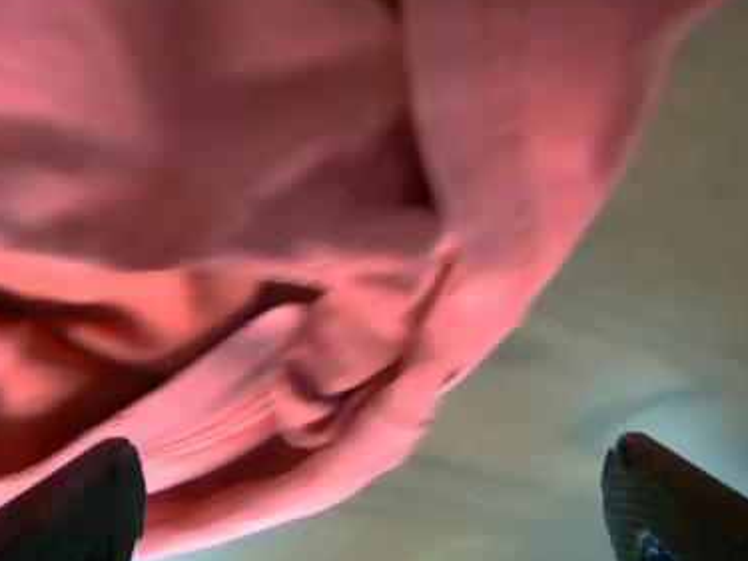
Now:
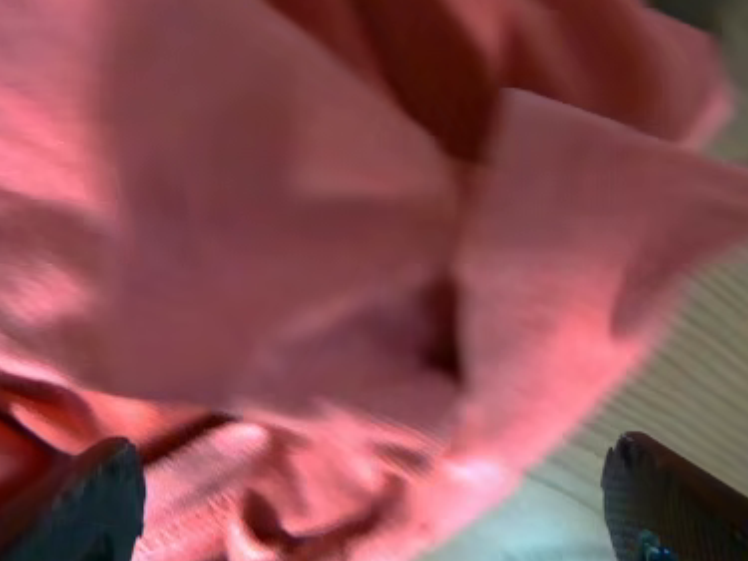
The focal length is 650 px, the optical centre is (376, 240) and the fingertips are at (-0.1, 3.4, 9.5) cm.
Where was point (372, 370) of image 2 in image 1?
[349, 214]
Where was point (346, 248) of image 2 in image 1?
[303, 109]
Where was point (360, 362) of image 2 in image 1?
[336, 209]
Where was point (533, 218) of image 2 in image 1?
[462, 32]
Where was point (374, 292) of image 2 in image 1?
[336, 142]
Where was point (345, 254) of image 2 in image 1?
[303, 114]
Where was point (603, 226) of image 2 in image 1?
[539, 25]
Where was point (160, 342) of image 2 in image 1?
[148, 224]
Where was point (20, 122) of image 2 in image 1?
out of view
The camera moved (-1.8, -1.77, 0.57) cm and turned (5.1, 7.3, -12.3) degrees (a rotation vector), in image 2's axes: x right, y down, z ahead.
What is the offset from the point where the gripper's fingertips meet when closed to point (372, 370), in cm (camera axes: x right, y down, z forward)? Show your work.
Same point in image 1: (349, 214)
Lens distortion: small
Without the rotation = (349, 214) rotated by (-5.1, -7.3, 12.3) degrees = (266, 257)
Shift in y = 257 - 370 = -113 px
Pixels from centre = 257 - 240 = 17 px
Depth = (focal length · move down - pixels from centre · move ahead) / shift = (650 · (-1.77) - 17 · 0.57) / (-113) = (-1150.5 - 9.69) / (-113) = -1160.19 / (-113) = 10.3 cm
Right of the camera = (x - centre x) · depth / focal length = (372 - 376) · 10.3 / 650 = -0.1 cm
Down from the camera = (y - centre y) · depth / focal length = (370 - 240) · 10.3 / 650 = 2.1 cm
Offset = (right, down, depth) - fingertips = (-0.1, 2.1, 10.3) - (-0.1, 3.4, 9.5) = (0.0, -1.3, 0.8) cm
If I closed now, would that point be between the fingertips? maybe
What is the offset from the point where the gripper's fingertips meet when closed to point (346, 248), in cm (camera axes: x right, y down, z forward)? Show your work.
Same point in image 1: (303, 109)
Lens distortion: small
Without the rotation = (303, 109) rotated by (-5.1, -7.3, 12.3) degrees = (244, 145)
Shift in y = 145 - 248 = -103 px
Pixels from centre = 145 - 240 = -95 px
Depth = (focal length · move down - pixels from centre · move ahead) / shift = (650 · (-1.77) - (-95) · 0.57) / (-103) = (-1150.5 - (-54.15)) / (-103) = -1096.35 / (-103) = 10.6 cm
Right of the camera = (x - centre x) · depth / focal length = (346 - 376) · 10.6 / 650 = -0.5 cm
Down from the camera = (y - centre y) · depth / focal length = (248 - 240) · 10.6 / 650 = 0.1 cm
Offset = (right, down, depth) - fingertips = (-0.5, 0.1, 10.6) - (-0.1, 3.4, 9.5) = (-0.4, -3.3, 1.1) cm
If I closed now, would that point be between the fingertips? no
